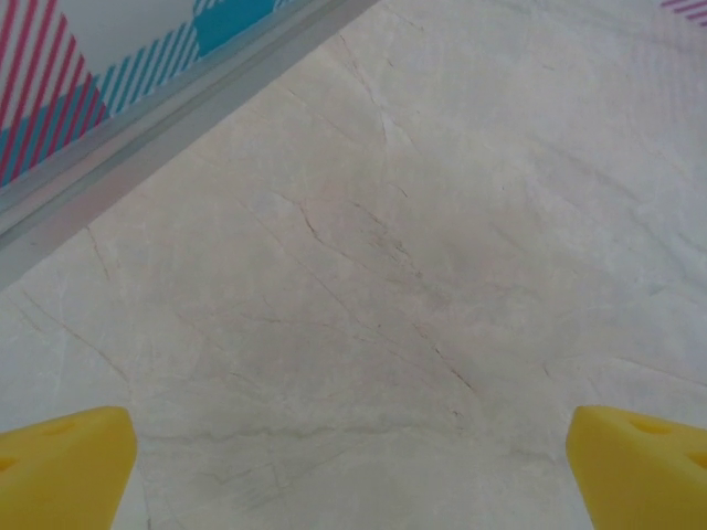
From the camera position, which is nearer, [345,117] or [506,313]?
[506,313]

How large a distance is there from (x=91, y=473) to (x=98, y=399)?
0.115m

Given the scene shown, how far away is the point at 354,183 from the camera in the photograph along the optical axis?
24.5 centimetres

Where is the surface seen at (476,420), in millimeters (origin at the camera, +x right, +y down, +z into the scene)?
(58, 69, 194)

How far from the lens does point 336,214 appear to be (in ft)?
0.767

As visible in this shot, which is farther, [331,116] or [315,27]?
[315,27]

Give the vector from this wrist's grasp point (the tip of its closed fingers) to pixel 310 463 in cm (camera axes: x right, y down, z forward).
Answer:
(-1.6, 4.6, 8.5)

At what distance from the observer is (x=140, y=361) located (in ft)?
0.613

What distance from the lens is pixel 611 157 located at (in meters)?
0.281

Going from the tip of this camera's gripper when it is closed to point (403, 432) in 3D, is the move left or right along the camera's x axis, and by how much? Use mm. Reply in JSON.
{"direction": "right", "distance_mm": 24}

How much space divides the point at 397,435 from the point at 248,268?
0.104m

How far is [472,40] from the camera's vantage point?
1.042 ft

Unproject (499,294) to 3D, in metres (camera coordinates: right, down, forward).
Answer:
(0.079, 0.014, 0.225)

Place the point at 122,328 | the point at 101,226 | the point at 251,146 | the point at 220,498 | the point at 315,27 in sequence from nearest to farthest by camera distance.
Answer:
the point at 220,498 < the point at 122,328 < the point at 101,226 < the point at 251,146 < the point at 315,27

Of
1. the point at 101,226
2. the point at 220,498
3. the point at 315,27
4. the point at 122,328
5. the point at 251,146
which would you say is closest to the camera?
the point at 220,498

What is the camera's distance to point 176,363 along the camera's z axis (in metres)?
0.188

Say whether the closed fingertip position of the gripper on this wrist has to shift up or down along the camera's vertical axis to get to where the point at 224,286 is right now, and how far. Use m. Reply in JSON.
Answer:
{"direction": "up", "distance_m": 0.026}

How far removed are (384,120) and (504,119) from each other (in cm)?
8.1

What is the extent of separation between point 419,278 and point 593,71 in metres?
0.233

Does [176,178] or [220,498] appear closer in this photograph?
[220,498]

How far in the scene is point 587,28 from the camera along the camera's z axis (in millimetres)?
344

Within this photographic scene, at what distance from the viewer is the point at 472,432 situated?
0.628 feet

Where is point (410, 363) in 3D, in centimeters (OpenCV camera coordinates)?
(2.9, 4.5, 20.2)

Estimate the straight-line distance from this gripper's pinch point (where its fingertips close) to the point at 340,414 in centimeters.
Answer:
9.9

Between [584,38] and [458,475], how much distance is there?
1.115 feet

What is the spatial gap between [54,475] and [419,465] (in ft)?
0.479

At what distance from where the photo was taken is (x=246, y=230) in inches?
8.76
